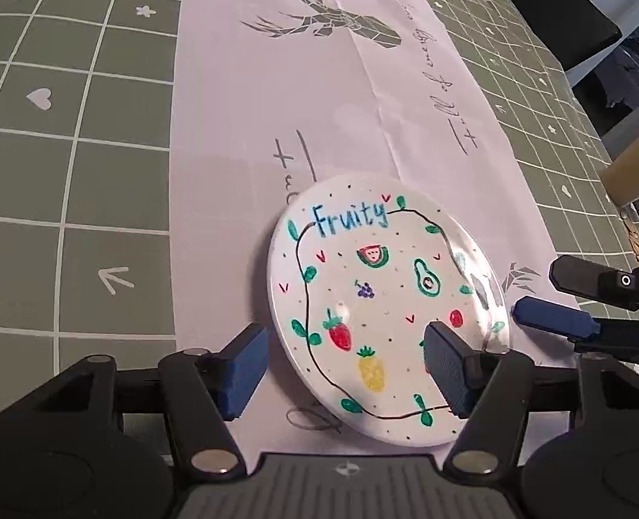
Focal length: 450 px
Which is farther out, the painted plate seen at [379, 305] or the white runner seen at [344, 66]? The white runner.
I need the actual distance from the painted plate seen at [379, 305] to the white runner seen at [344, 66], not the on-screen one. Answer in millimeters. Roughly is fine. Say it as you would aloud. One hundred ninety-two millimetres.
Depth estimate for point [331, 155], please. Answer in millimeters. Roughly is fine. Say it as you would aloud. Two hundred sixty-one millimetres.
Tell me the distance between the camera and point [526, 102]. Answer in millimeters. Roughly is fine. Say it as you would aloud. Four hundred sixty-three millimetres.
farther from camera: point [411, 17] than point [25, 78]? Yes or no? Yes.
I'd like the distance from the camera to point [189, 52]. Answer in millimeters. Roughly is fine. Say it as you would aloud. Two hundred forty-eight millimetres.
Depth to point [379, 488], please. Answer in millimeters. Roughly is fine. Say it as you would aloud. Fifty-seven millimetres.
